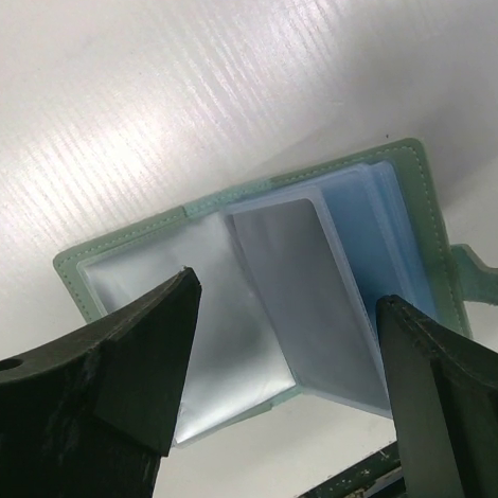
Could you work out how far sideways the hand has to go to line up with the card holder @ (249, 366)? Report lengths in metres. Tell me briefly.
=> Roughly 0.018 meters left.
